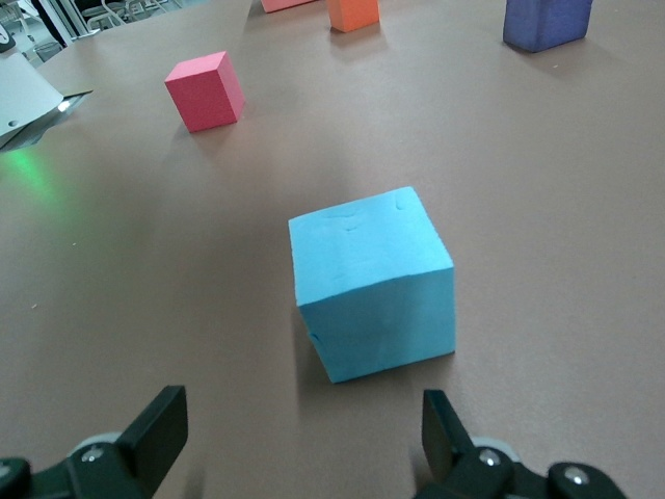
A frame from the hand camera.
> How far does the blue block @ (536, 25) sit to either side of the jaws? Round it. Spell it out.
twenty-two centimetres right
> up or down, gripper frame, gripper line to the blue block @ (536, 25), how far
Round it. Spell it out.
twenty-six centimetres up
